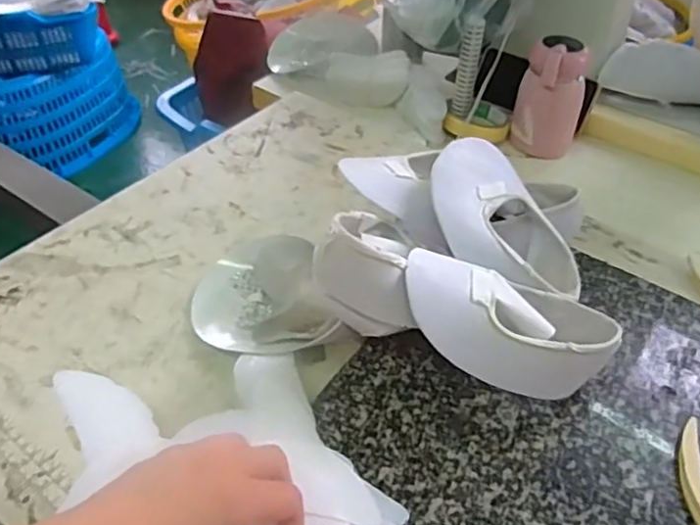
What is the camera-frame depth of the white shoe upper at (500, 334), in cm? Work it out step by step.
Opposite edges: (405, 267), (620, 345)
True span across the view ≈ 16.4 cm
Apparent span = √((620 − 405)² + (345 − 267)²) = 229 px
Focal length ≈ 630 px
Distance from the camera = focal length × true span ÷ apparent span = 630 × 16.4 ÷ 229 = 45.1 cm
